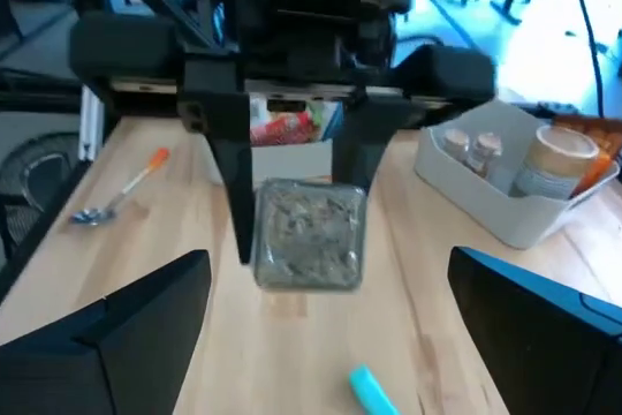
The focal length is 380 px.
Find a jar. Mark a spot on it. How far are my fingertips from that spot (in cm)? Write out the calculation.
Where the fingertips would meet: at (339, 268), depth ≈ 10.9 cm
Jar: at (308, 232), depth ≈ 14.2 cm
Ahead = object depth − fingertip depth = 14.2 − 10.9 = 3.3 cm
Right of the fingertips ≈ -0.9 cm
Down from the fingertips ≈ -0.8 cm
Total distance = √(ahead² + right² + down²) = √(3.3² + (-0.9)² + (-0.8)²) = 3.5 cm
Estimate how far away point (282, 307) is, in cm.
35.0
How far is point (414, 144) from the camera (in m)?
0.563
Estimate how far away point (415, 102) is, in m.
0.188
